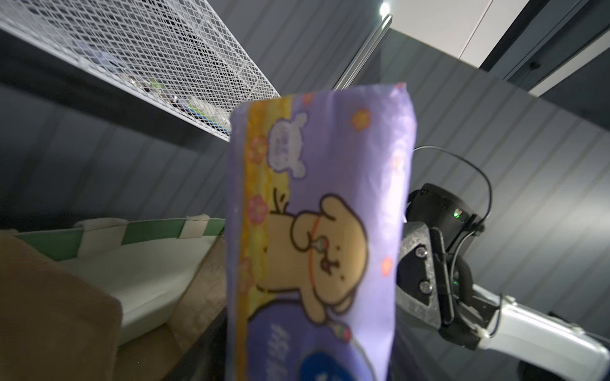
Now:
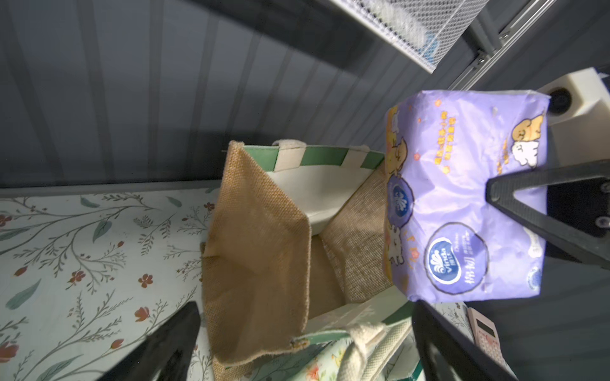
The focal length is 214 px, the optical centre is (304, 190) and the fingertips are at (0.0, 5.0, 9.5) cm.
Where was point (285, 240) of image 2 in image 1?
[89, 342]
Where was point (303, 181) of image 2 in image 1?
[130, 261]
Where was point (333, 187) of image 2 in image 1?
[174, 261]
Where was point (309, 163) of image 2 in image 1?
[135, 240]
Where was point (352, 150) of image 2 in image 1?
[189, 220]
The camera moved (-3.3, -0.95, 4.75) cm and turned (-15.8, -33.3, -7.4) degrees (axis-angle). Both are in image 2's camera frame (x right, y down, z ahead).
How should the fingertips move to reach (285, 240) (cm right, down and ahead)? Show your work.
Same point in image 1: (89, 342)
Lens distortion: small
Without the rotation = (89, 342) rotated by (15.8, 33.3, 7.4) degrees = (261, 226)
Disparity in x = 261 - 285 = -24 px
Pixels from centre = 261 - 304 = -43 px
Depth = (focal length × move right - pixels from centre × move ahead) / disparity = (214 × (-3.3) - (-43) × 4.75) / (-24) = (-706.2 - (-204.25)) / (-24) = -501.95 / (-24) = 20.9 cm
Right of the camera ≈ -1.9 cm
Down from the camera ≈ 4.6 cm
Offset = (right, down, depth) - fingertips = (-1.9, 4.6, 20.9) - (0.0, 5.0, 9.5) = (-1.9, -0.4, 11.4) cm
Is that point where the fingertips would close? no
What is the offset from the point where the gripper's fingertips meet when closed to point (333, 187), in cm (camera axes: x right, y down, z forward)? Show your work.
Same point in image 1: (174, 261)
Lens distortion: small
Without the rotation = (174, 261) rotated by (15.8, 33.3, 7.4) degrees = (311, 186)
Disparity in x = 311 - 333 = -22 px
Pixels from centre = 311 - 304 = 7 px
Depth = (focal length × move right - pixels from centre × move ahead) / disparity = (214 × (-3.3) - 7 × 4.75) / (-22) = (-706.2 - 33.25) / (-22) = -739.45 / (-22) = 33.6 cm
Right of the camera = (x - centre x) × depth / focal length = (333 - 304) × 33.6 / 214 = 4.6 cm
Down from the camera = (y - centre y) × depth / focal length = (187 - 190) × 33.6 / 214 = -0.5 cm
Offset = (right, down, depth) - fingertips = (4.6, -0.5, 33.6) - (0.0, 5.0, 9.5) = (4.6, -5.5, 24.1) cm
Is that point where the fingertips would close? no
